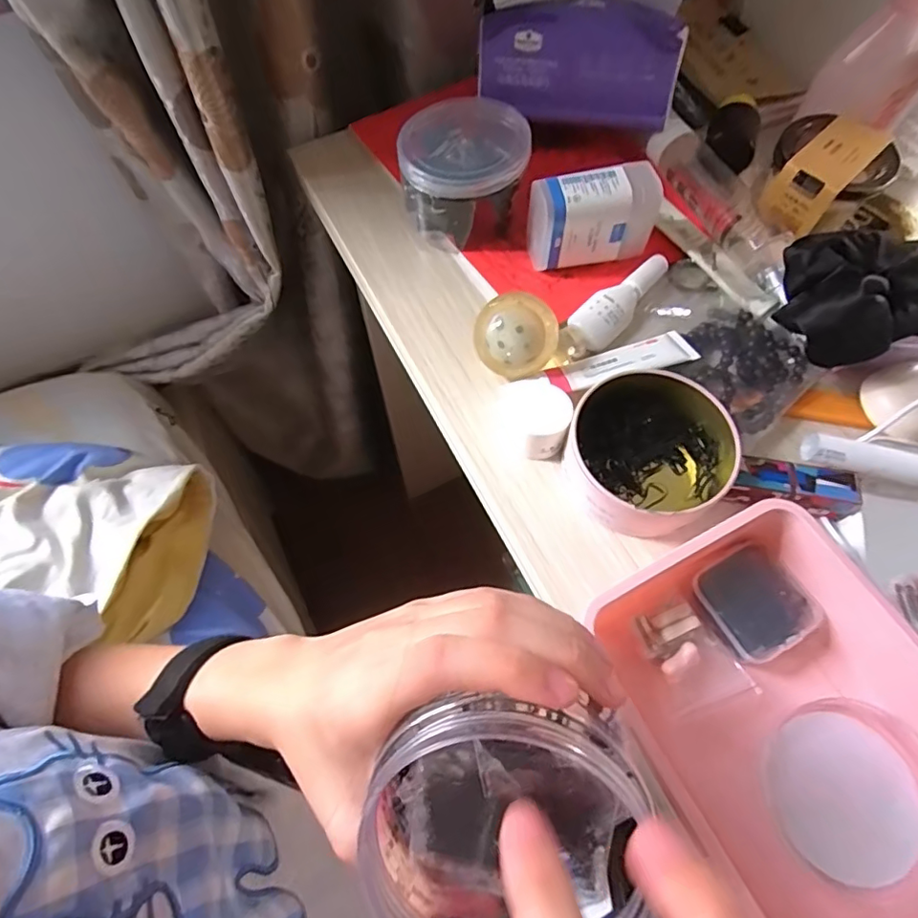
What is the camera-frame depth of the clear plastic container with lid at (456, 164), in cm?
41.6
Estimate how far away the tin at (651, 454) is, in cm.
33.9
